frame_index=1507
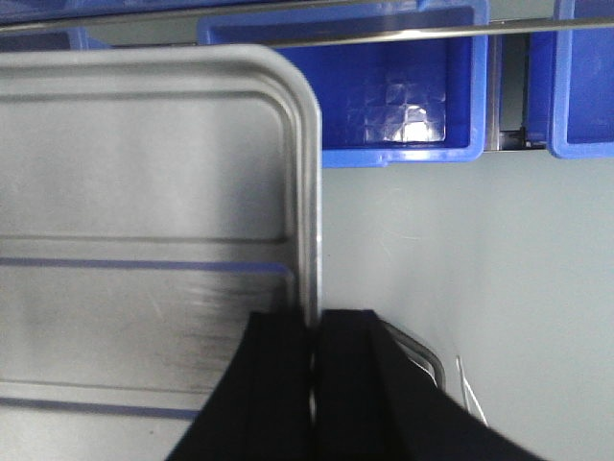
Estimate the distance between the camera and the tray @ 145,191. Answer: The depth is 12.7 cm.
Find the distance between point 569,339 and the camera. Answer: It's 89.5 cm away.
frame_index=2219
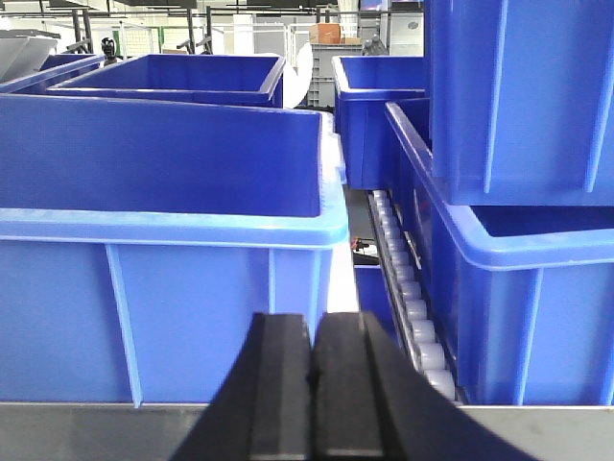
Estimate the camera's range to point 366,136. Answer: Around 79.0 cm.
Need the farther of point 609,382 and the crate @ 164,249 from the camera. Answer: Point 609,382, by depth.
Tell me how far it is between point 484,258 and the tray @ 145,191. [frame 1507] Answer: About 86.5 cm, straight-line.
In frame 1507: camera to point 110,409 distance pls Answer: 14.2 cm or so.
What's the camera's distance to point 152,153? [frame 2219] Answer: That's 58.9 cm.
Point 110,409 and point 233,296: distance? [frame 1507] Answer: Somewhere around 5.3 cm.
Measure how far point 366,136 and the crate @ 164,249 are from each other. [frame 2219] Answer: approx 55.1 cm
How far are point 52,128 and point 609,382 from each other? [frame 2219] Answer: It comes to 62.5 cm.
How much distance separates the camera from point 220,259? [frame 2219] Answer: About 30.0 cm from the camera.
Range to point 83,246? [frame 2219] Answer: Point 83,246 sits about 29.3 cm away.
